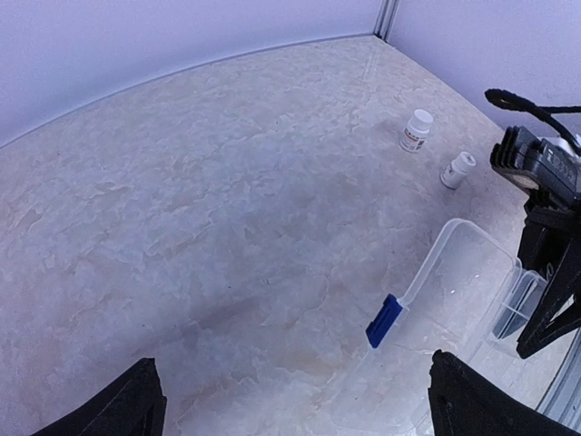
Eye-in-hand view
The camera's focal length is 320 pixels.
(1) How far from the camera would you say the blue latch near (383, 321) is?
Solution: 154 millimeters
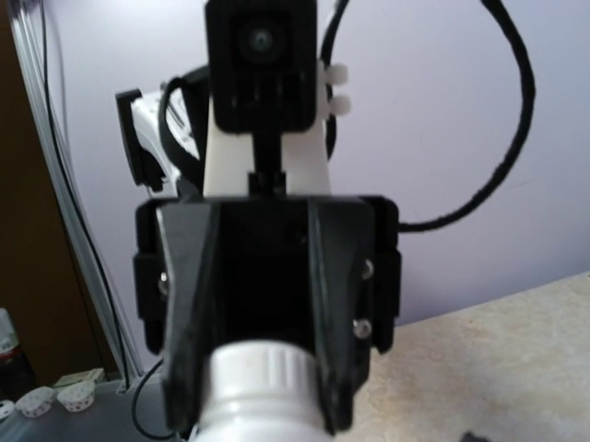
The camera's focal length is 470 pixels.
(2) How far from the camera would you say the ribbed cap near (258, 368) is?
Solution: 96 millimeters
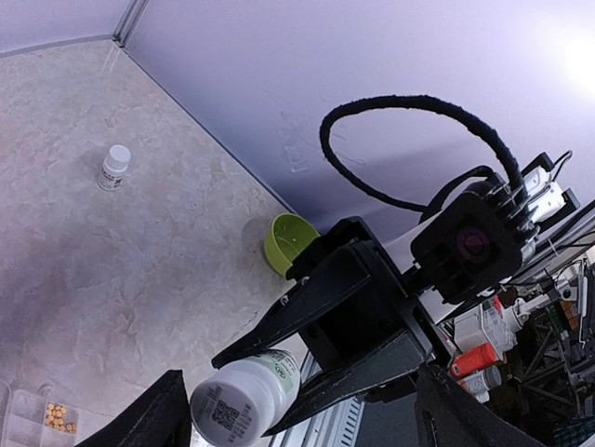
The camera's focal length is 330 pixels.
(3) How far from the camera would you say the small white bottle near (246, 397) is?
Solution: 87 millimeters
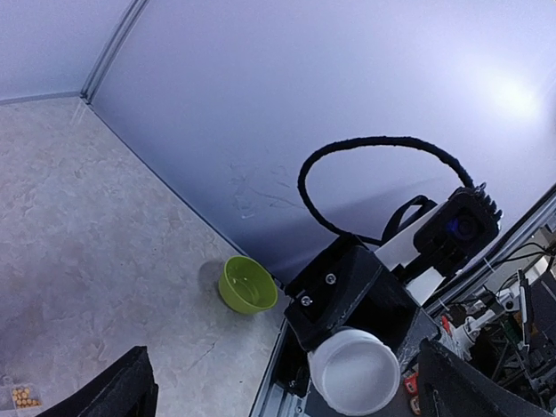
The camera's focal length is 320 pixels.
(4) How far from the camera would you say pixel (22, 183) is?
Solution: 377 millimeters
